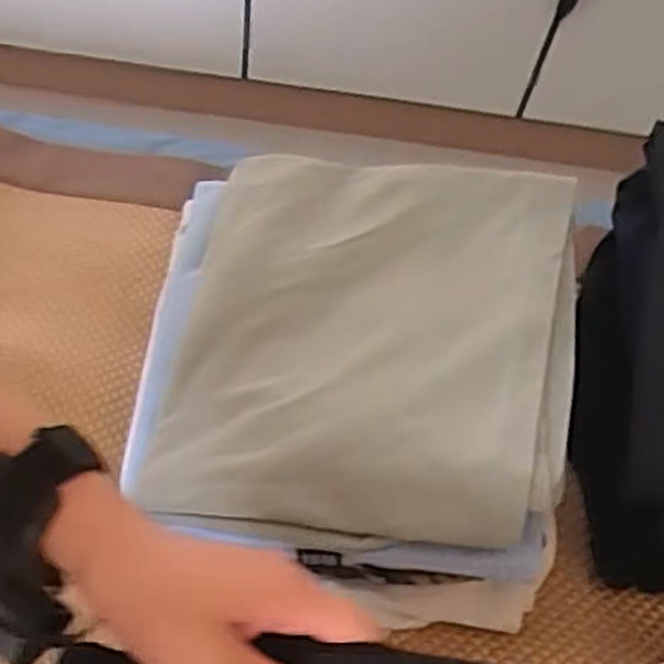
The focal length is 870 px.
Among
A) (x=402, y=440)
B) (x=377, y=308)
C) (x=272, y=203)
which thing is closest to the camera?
(x=402, y=440)

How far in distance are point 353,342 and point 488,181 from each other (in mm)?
146

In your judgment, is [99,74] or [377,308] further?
[99,74]

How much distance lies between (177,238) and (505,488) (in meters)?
0.300

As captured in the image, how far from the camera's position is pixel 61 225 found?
61.8cm

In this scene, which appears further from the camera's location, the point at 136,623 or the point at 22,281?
the point at 22,281

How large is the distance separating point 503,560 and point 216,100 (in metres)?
1.003

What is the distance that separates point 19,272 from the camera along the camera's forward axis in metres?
0.584

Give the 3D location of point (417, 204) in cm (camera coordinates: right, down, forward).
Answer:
(5.1, -7.8, 56.3)

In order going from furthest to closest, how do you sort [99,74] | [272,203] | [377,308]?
[99,74]
[272,203]
[377,308]

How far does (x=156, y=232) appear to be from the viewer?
623mm

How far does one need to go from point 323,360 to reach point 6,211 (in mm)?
284

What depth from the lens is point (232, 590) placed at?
0.313m

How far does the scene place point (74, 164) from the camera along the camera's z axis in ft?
2.123

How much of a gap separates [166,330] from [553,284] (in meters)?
0.226

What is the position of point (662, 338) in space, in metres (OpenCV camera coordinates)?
(0.168, 0.005, 0.476)

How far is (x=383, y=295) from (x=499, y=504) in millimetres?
152

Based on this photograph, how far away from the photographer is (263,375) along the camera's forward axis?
1.615ft

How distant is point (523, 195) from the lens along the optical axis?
562mm

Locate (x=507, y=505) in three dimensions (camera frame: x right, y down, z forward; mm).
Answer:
(83, 84, 424)

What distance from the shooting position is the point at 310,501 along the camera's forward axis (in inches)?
17.31

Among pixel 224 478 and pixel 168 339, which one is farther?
pixel 168 339

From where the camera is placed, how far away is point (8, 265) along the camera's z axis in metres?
0.588
